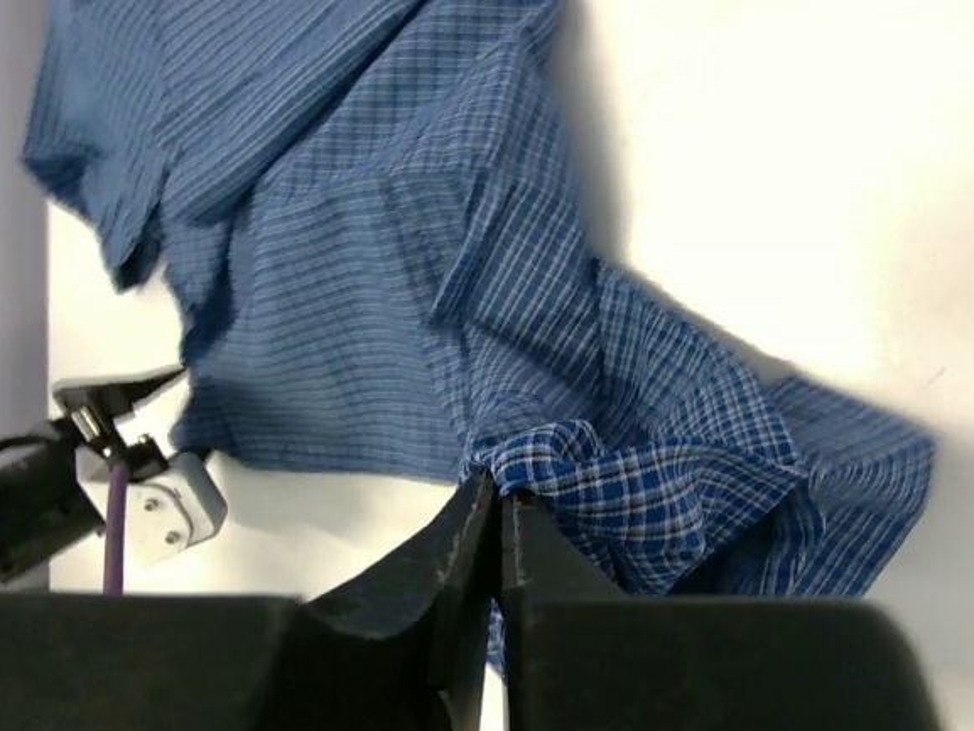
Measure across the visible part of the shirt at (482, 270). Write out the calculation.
True size ≈ 23.1 cm
Edge pixels: (417, 477), (555, 42)
Size in pixels = sqrt((555 - 417)^2 + (477 - 42)^2) = 456 px
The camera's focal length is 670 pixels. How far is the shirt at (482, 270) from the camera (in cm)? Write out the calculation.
Depth = focal length * true size / size in pixels = 670 * 23.1 / 456 = 33.9 cm
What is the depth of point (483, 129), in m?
0.28
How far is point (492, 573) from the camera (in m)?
0.09
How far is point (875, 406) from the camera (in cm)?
24.6
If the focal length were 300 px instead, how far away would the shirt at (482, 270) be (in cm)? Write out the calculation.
Depth = focal length * true size / size in pixels = 300 * 23.1 / 456 = 15.2 cm
